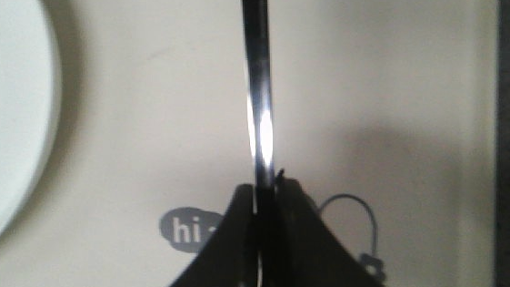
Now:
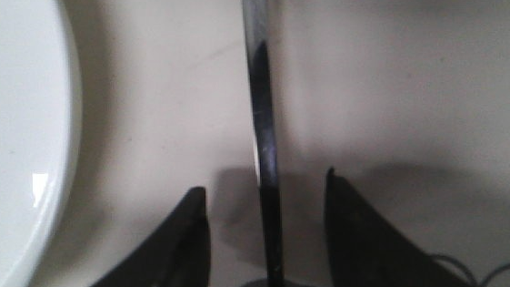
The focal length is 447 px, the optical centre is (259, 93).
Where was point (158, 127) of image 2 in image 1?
[113, 106]
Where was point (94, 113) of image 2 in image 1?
[70, 96]
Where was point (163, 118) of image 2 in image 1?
[116, 100]
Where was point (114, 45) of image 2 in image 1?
[85, 51]
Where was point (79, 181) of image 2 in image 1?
[58, 142]
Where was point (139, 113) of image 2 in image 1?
[100, 96]
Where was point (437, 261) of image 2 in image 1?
on the gripper
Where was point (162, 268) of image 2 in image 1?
on the gripper
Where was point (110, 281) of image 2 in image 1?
on the gripper
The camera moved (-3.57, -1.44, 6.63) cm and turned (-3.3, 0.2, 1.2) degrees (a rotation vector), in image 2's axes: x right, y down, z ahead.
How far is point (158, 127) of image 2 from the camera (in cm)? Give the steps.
In image 1: (113, 106)
Lens distortion: small
With the camera's turn undone = (113, 106) rotated by (3.3, -0.2, -1.2) degrees = (111, 83)
Shift in x = 111 − 158 = -47 px
Pixels from centre = 111 − 259 = -148 px
Depth = (focal length × move right − pixels from centre × move ahead) / shift = (447 × (-3.57) − (-148) × 6.63) / (-47) = (-1595.79 − (-981.24)) / (-47) = -614.55 / (-47) = 13.1 cm
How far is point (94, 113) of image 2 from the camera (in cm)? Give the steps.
In image 1: (70, 96)
Lens distortion: small
With the camera's turn undone = (70, 96) rotated by (3.3, -0.2, -1.2) degrees = (68, 74)
Shift in y = 74 − 113 = -39 px
Pixels from centre = 74 − 93 = -19 px
Depth = (focal length × move down − pixels from centre × move ahead) / shift = (447 × (-1.44) − (-19) × 6.63) / (-39) = (-643.68 − (-125.97)) / (-39) = -517.71 / (-39) = 13.3 cm
